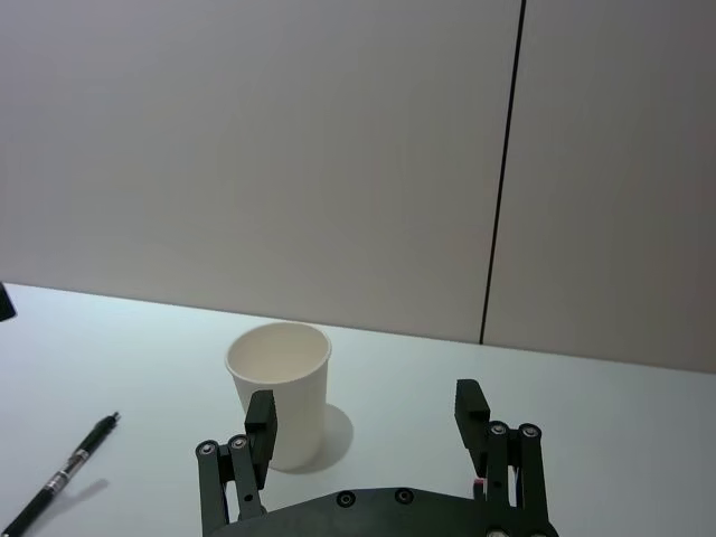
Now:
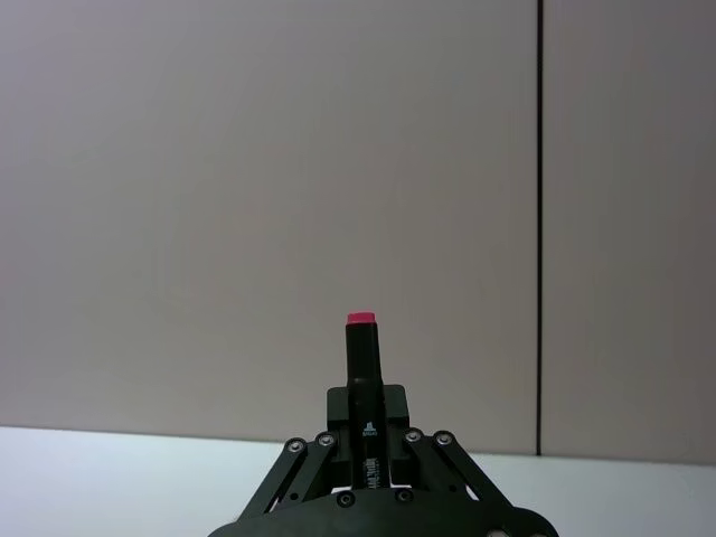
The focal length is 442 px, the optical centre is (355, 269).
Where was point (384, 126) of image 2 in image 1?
[410, 81]
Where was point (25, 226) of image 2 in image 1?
[110, 129]
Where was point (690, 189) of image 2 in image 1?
[626, 155]
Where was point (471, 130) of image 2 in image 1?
[474, 91]
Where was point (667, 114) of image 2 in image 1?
[614, 97]
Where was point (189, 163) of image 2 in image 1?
[255, 92]
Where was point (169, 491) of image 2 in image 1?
[201, 354]
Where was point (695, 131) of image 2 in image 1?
[632, 112]
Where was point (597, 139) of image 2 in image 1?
[564, 109]
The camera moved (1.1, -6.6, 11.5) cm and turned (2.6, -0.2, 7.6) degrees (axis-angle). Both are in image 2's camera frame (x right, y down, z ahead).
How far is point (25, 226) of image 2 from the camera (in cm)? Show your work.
In image 1: (110, 129)
Lens distortion: small
With the camera's turn undone = (110, 129) rotated by (-2.6, 0.2, -7.6) degrees = (100, 184)
Disparity in x = 100 − 25 = 75 px
Pixels from centre = 100 − 355 = -255 px
Depth = (focal length × move right − pixels from centre × move ahead) / disparity = (442 × 1.1 − (-255) × 11.5) / 75 = (486.2 − (-2932.5)) / 75 = 3418.7 / 75 = 45.6 cm
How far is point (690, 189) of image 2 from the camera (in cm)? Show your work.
In image 1: (626, 155)
Lens distortion: small
With the camera's turn undone = (626, 155) rotated by (-2.6, 0.2, -7.6) degrees = (609, 141)
Disparity in x = 609 − 690 = -81 px
Pixels from centre = 609 − 355 = 254 px
Depth = (focal length × move right − pixels from centre × move ahead) / disparity = (442 × 1.1 − 254 × 11.5) / (-81) = (486.2 − 2921) / (-81) = -2434.8 / (-81) = 30.1 cm
